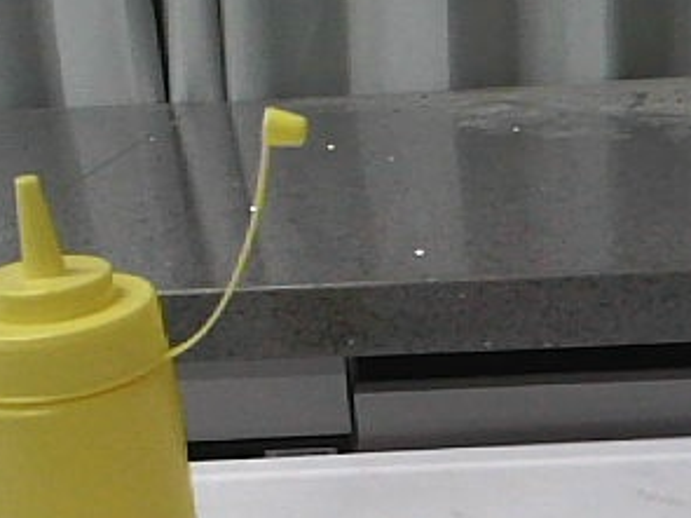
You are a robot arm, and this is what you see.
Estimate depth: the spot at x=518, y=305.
Approximately 22.3in.
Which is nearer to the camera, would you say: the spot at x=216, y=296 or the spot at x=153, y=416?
It looks like the spot at x=153, y=416 is nearer.
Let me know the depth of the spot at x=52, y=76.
Close to 48.7in.
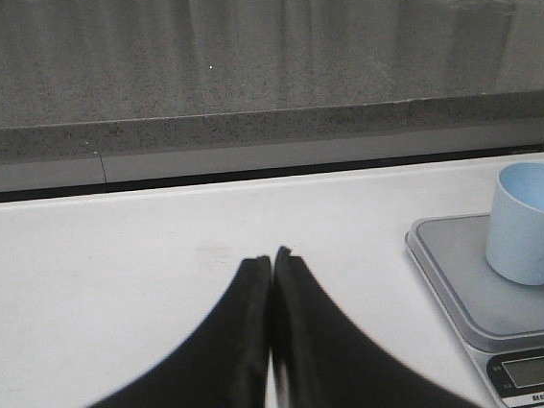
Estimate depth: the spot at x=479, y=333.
Approximately 14.4in.
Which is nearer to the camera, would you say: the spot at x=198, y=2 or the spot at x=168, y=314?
It looks like the spot at x=168, y=314 is nearer.
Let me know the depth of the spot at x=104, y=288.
Close to 17.7in.
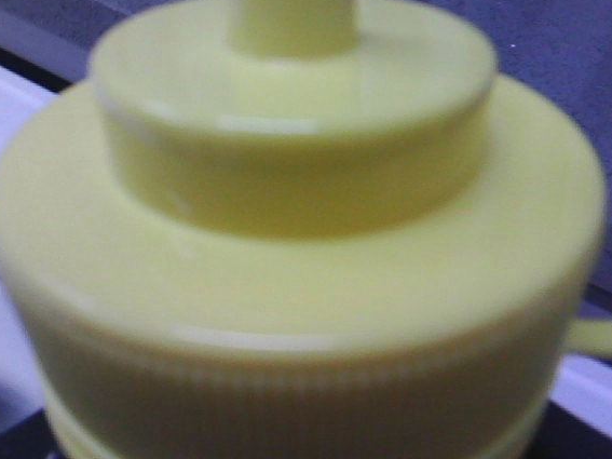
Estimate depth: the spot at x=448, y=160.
Approximately 2.6in.
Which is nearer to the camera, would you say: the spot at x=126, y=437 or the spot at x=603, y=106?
It looks like the spot at x=126, y=437 is nearer.
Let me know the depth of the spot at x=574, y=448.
Close to 2.7in.
